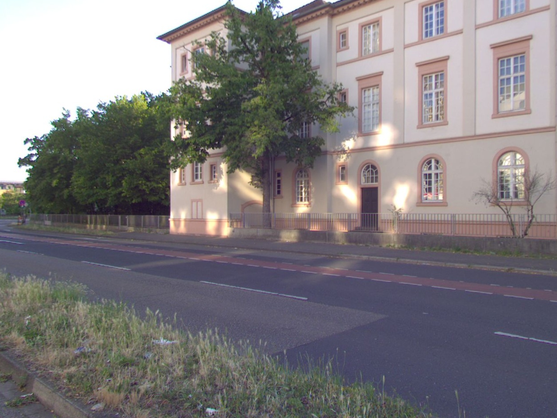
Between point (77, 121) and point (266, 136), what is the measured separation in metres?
27.9

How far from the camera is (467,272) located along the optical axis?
1204cm

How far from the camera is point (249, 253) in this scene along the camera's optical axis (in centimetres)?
1778

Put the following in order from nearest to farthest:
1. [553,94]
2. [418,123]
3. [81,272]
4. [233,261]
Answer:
1. [81,272]
2. [233,261]
3. [553,94]
4. [418,123]

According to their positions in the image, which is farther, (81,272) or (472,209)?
(472,209)

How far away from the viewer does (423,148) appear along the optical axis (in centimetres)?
2152

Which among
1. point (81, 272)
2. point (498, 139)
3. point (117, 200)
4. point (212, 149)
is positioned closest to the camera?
point (81, 272)

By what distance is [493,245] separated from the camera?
15355 mm

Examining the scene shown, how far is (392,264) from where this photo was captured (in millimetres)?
14155

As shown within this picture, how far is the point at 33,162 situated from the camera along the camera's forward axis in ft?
142

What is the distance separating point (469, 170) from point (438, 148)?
1.83 m

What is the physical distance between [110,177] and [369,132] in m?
20.5

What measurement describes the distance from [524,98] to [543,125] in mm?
1403

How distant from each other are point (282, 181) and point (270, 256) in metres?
11.2

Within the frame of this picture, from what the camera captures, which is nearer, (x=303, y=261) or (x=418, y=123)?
(x=303, y=261)

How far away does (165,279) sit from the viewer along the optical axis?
10090 mm

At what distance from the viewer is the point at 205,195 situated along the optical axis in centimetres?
2655

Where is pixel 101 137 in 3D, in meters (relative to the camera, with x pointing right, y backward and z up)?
(-13.73, -34.27, 5.39)

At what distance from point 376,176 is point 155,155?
17.8 metres

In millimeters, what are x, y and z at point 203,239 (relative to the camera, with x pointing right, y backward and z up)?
(-4364, -25718, -1718)

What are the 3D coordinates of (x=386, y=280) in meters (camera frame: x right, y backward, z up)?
(2.43, -9.98, -1.57)

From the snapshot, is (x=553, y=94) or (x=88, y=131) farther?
(x=88, y=131)

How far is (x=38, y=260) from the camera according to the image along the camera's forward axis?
562 inches
